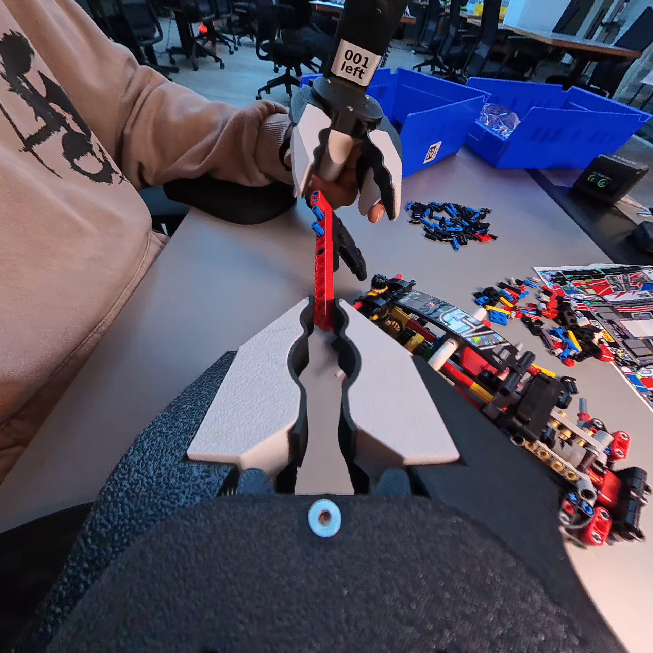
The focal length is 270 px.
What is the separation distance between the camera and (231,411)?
0.074m

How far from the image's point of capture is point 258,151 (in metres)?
0.340

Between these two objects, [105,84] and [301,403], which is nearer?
[301,403]

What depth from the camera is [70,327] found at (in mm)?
203

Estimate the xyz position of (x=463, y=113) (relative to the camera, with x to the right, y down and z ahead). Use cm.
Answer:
(23.6, -36.6, 47.0)

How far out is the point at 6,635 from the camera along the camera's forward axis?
114 mm

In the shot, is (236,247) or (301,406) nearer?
(301,406)

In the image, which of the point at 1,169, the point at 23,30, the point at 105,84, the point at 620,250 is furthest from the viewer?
the point at 620,250

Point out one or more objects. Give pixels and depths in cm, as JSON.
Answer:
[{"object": "white sticker", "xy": [354, 63], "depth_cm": 25.2}]

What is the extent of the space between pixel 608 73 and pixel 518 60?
0.793 metres

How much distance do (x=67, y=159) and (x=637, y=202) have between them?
0.879 metres

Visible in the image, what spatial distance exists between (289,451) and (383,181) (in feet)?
0.776

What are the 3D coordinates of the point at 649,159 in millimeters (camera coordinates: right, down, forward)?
(3522, -1821, 2991)

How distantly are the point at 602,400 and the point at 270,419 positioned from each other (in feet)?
1.002

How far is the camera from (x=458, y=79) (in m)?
3.278

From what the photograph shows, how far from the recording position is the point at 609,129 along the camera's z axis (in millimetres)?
520

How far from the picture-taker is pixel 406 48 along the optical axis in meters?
4.831

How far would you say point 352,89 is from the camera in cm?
27.2
